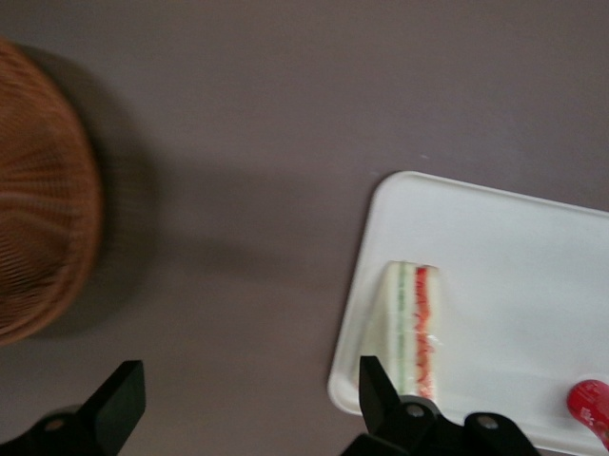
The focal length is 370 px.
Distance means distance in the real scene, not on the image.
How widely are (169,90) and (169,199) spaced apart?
0.340ft

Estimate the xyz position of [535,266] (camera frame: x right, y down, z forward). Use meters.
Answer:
(0.231, 0.034, 0.371)

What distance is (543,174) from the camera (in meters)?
0.355

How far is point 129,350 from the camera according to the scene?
400mm

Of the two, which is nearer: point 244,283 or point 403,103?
point 403,103

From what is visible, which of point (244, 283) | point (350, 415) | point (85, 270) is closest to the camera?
point (85, 270)

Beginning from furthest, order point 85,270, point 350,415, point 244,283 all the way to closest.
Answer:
point 350,415 → point 244,283 → point 85,270

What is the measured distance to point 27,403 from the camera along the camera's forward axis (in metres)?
0.415

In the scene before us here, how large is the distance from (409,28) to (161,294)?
355 millimetres

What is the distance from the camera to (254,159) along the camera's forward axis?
1.171 feet

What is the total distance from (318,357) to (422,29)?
339 mm

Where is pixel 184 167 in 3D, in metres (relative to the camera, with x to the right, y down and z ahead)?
(-0.120, -0.064, 0.359)

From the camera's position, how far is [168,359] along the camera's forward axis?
402 mm

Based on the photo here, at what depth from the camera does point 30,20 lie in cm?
33.5

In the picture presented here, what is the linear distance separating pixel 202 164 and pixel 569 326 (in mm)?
411

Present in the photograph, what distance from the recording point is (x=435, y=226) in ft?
1.199

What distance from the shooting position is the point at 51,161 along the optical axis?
0.345 m

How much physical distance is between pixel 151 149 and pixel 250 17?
153mm

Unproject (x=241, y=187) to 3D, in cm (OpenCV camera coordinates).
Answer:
(-6.5, -4.5, 36.3)

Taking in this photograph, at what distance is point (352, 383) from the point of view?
40.1 centimetres

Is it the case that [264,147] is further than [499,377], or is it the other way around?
[499,377]

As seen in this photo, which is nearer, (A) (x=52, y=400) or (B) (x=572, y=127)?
(B) (x=572, y=127)

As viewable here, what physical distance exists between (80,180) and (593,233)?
479mm
